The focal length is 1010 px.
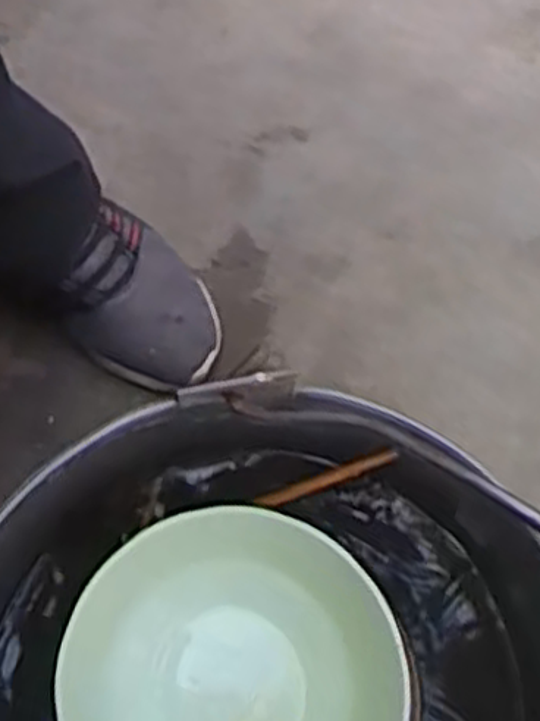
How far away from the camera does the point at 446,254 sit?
853mm

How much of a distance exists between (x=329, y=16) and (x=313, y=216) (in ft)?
0.668

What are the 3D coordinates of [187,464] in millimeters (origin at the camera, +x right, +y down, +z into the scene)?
(-47, 59, 568)

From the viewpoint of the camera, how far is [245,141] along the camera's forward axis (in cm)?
88.5

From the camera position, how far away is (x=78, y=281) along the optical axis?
75.8 centimetres

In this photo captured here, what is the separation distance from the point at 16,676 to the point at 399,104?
0.591m

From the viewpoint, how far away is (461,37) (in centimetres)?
92.8

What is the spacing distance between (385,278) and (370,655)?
378 millimetres

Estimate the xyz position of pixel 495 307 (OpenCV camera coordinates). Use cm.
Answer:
(18.4, -4.3, 83.7)

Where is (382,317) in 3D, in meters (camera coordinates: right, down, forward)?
(0.091, -0.035, 0.828)

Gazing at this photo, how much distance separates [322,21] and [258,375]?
1.890 feet

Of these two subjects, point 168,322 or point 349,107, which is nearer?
point 168,322

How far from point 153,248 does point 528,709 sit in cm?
44.0

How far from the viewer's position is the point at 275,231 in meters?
0.858

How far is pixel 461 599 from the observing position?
0.556m

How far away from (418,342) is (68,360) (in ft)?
0.928

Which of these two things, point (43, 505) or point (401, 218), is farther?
point (401, 218)

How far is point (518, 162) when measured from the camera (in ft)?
2.909

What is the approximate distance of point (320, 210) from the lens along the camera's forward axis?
34.04 inches

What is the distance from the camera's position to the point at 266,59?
908 millimetres

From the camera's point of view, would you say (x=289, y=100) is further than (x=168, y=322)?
Yes

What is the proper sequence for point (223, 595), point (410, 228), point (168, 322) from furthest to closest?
1. point (410, 228)
2. point (168, 322)
3. point (223, 595)

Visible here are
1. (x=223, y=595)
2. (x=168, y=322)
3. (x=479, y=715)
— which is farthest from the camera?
(x=168, y=322)
